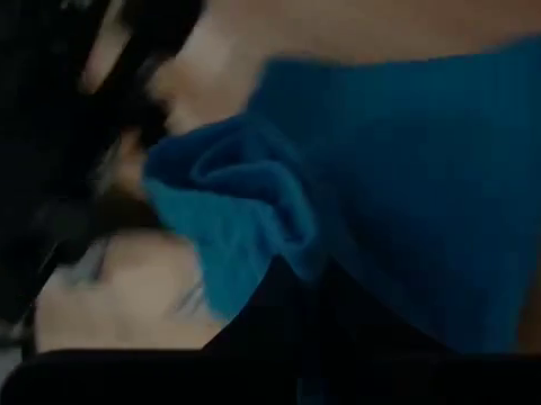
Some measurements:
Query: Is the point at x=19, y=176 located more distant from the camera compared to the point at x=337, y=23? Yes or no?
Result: no
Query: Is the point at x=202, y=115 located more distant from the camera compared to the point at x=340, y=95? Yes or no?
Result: yes
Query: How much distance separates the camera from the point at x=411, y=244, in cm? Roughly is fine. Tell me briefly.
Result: Approximately 17 cm.
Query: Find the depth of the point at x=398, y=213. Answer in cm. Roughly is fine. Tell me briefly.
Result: I'd say 17 cm.
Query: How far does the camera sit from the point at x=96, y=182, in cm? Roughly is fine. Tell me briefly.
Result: 18 cm from the camera.
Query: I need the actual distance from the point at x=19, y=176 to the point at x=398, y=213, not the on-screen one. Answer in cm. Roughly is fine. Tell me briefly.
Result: The distance is about 17 cm.
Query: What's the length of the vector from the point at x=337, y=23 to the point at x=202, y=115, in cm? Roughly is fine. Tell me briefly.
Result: 13 cm or so.
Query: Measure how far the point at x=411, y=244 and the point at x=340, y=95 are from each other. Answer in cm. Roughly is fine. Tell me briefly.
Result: It comes to 9 cm.
